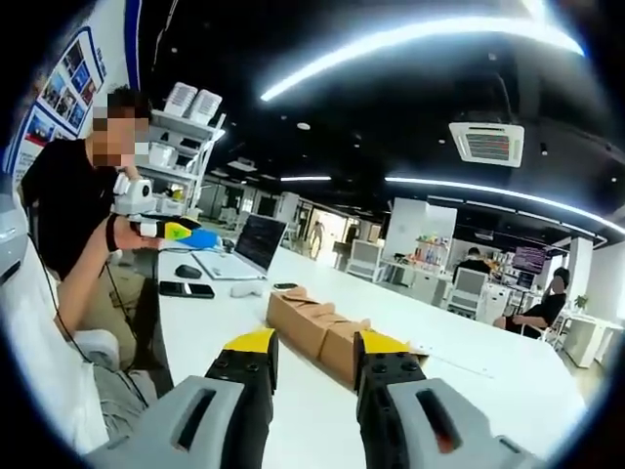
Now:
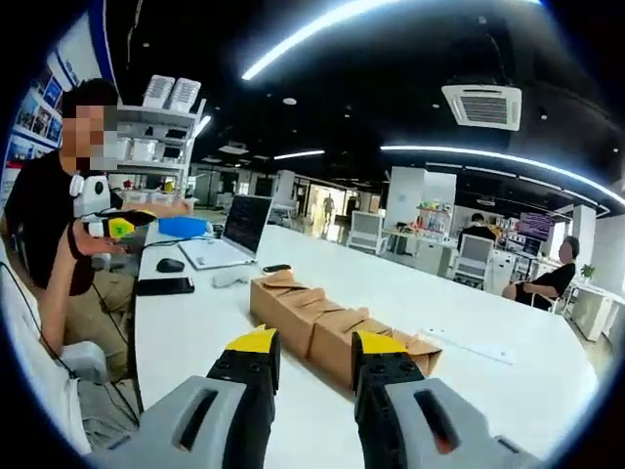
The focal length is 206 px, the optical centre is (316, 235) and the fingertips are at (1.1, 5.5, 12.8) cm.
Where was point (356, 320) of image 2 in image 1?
[360, 329]
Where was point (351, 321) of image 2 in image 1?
[356, 330]
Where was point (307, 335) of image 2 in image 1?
[320, 339]
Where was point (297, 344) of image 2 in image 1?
[310, 347]
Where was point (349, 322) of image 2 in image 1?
[355, 330]
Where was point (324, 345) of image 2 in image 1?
[333, 348]
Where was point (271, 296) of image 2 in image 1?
[290, 307]
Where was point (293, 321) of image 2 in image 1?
[309, 328]
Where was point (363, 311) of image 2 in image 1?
[366, 322]
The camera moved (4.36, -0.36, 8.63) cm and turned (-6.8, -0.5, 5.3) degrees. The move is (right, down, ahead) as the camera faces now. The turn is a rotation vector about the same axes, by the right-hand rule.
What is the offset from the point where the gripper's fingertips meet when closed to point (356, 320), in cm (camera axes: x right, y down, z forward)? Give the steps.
Match in image 1: (360, 329)
Lens distortion: too large to triangulate
Estimated depth ≈ 31.1 cm
Right of the camera ≈ 6.5 cm
Down from the camera ≈ 13.9 cm
From the fingertips = (right, down, depth) − fingertips = (6.5, 13.9, 31.1) − (1.1, 5.5, 12.8) = (5.4, 8.4, 18.3) cm
Between the fingers? no
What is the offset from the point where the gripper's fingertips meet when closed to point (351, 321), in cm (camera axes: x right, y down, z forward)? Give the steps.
Match in image 1: (356, 330)
Lens distortion: too large to triangulate
Estimated depth ≈ 30.6 cm
Right of the camera ≈ 5.6 cm
Down from the camera ≈ 13.8 cm
From the fingertips = (right, down, depth) − fingertips = (5.6, 13.8, 30.6) − (1.1, 5.5, 12.8) = (4.5, 8.3, 17.8) cm
Between the fingers? no
